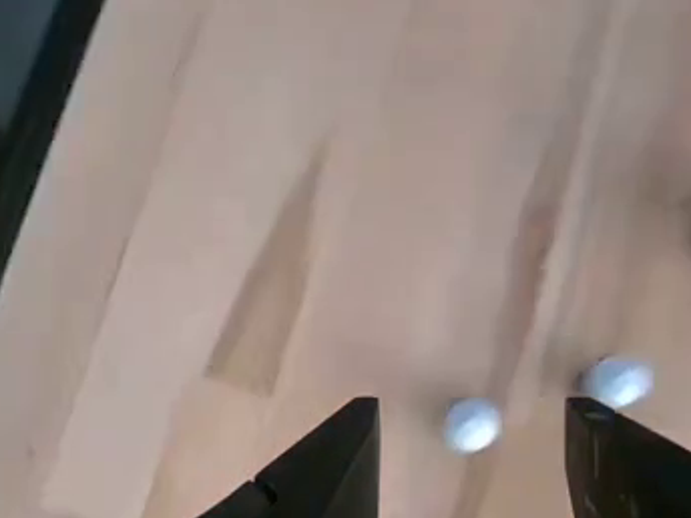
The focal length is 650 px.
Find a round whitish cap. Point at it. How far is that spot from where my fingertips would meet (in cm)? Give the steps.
Where the fingertips would meet: at (476, 423), depth ≈ 10.9 cm
Round whitish cap: at (475, 412), depth ≈ 22.1 cm
Ahead = object depth - fingertip depth = 22.1 - 10.9 = 11.2 cm
Right of the fingertips ≈ 1.0 cm
Down from the fingertips ≈ 1.5 cm
Distance = √(ahead² + right² + down²) = √(11.2² + 1.0² + 1.5²) = 11.3 cm
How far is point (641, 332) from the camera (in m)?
0.261
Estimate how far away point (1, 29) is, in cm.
30.0
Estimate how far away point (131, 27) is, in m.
0.296
